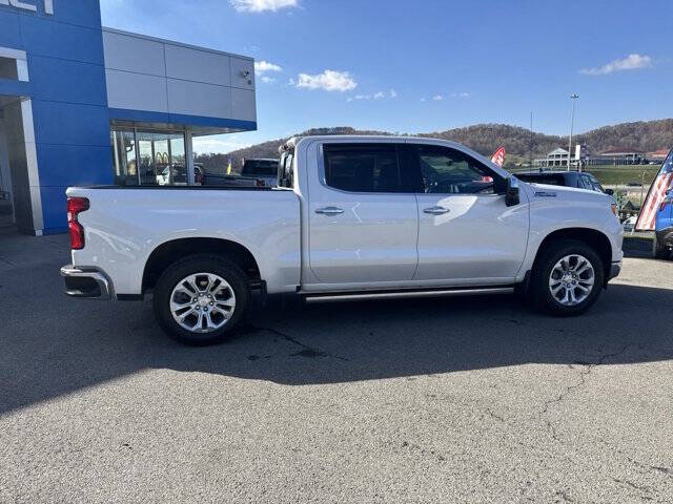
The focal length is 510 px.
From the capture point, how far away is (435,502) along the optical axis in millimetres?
2631

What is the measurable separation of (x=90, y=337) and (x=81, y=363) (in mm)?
776

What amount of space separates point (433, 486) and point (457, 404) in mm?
1008

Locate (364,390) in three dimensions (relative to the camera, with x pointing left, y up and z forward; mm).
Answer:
(-213, -1057, 3938)

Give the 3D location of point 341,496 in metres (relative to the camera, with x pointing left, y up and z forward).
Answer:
(-0.02, -1.27, 2.69)

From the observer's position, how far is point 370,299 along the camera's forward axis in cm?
525

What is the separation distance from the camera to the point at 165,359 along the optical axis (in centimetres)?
462

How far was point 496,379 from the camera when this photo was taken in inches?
162

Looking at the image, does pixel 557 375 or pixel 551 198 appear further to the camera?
pixel 551 198

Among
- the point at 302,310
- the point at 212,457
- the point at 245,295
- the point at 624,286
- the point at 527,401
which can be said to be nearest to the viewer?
the point at 212,457

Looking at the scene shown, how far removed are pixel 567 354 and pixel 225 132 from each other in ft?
65.0

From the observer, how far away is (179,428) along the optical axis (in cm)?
338

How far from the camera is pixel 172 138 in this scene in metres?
20.9

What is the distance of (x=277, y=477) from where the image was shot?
2848mm

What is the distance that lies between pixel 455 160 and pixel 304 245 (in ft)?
6.27

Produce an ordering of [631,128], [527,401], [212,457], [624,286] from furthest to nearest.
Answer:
1. [631,128]
2. [624,286]
3. [527,401]
4. [212,457]

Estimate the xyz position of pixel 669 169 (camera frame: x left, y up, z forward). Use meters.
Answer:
(-6.18, 1.53, 9.56)

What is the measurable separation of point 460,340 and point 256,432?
2438 mm

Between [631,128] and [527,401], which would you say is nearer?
[527,401]

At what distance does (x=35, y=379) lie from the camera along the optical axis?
4180 mm

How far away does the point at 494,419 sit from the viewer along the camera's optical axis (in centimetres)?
347

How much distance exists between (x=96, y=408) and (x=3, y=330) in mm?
2636

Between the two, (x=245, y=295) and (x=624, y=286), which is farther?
(x=624, y=286)
